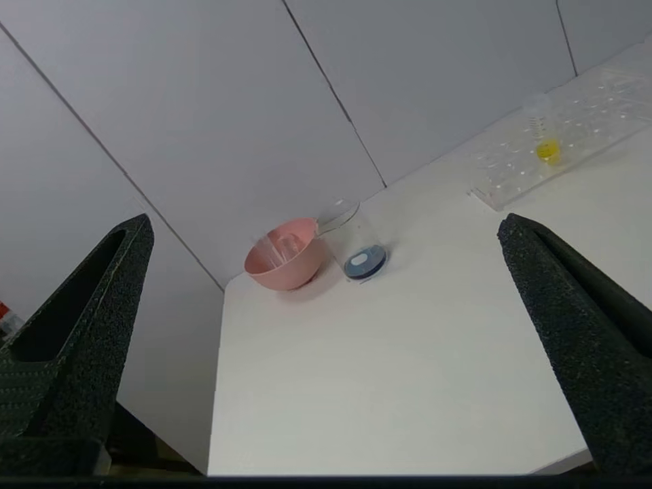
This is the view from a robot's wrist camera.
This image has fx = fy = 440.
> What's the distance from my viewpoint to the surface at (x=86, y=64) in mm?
680 mm
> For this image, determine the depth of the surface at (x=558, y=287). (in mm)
97 mm
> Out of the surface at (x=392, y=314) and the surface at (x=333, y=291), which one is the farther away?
the surface at (x=333, y=291)
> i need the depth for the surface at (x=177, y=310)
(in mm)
951 mm
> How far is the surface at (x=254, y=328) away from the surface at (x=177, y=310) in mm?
305 mm
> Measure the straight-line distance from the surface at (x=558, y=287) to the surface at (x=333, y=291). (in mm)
601 mm
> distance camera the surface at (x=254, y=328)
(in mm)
729 mm
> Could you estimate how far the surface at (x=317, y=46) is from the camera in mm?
732 mm
